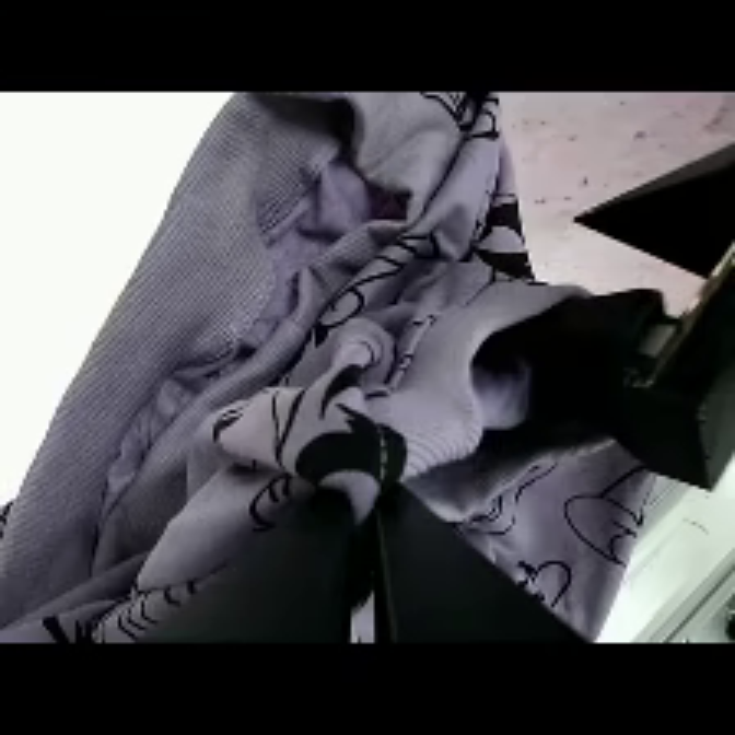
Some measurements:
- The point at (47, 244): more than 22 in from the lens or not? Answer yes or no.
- no
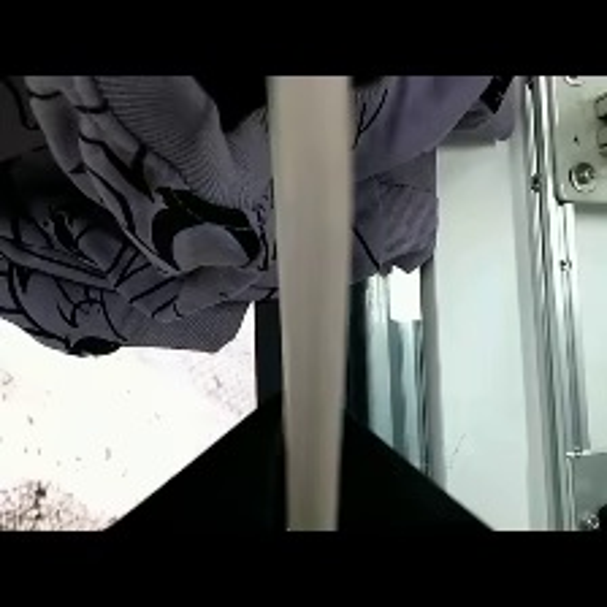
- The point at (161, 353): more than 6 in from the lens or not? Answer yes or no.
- yes
